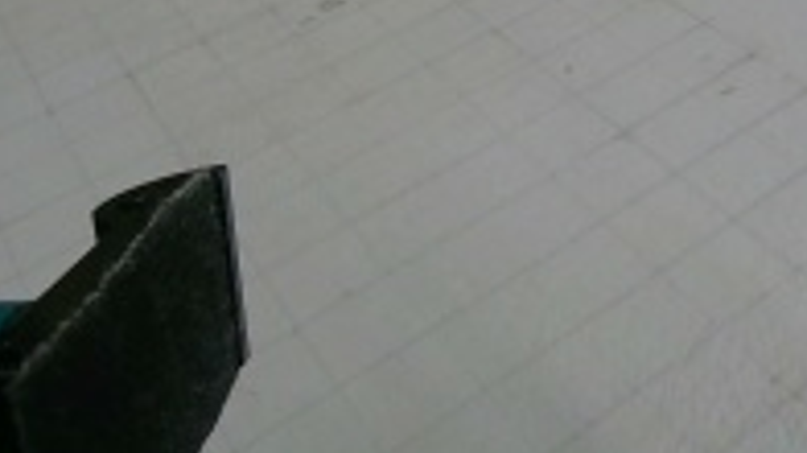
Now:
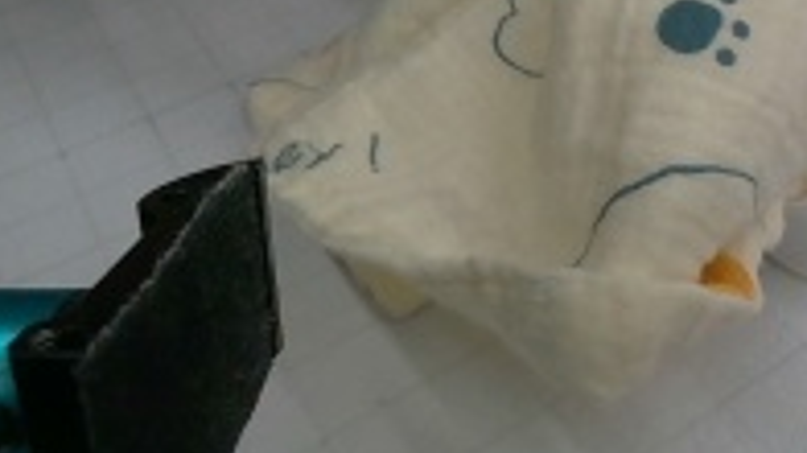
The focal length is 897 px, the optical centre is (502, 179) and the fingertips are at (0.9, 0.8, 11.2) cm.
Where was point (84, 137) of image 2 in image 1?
[70, 96]
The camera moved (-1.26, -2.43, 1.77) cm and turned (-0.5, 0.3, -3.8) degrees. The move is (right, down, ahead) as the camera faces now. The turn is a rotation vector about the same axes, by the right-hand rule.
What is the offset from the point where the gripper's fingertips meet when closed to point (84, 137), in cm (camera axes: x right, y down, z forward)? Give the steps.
Match in image 1: (70, 96)
Lens distortion: small
With the camera's turn undone = (70, 96) rotated by (0.5, -0.3, 3.8) degrees = (71, 59)
Parallax in y = 59 - 137 = -78 px
Pixels from centre = 59 - 179 = -120 px
Depth = (focal length * move down - pixels from centre * move ahead) / parallax = (897 * (-2.43) - (-120) * 1.77) / (-78) = (-2179.71 - (-212.4)) / (-78) = -1967.31 / (-78) = 25.2 cm
Right of the camera = (x - centre x) * depth / focal length = (84 - 502) * 25.2 / 897 = -11.7 cm
Down from the camera = (y - centre y) * depth / focal length = (137 - 179) * 25.2 / 897 = -1.2 cm
From the fingertips = (right, down, depth) - fingertips = (-11.7, -1.2, 25.2) - (0.9, 0.8, 11.2) = (-12.6, -2.0, 14.0) cm
Between the fingers? no
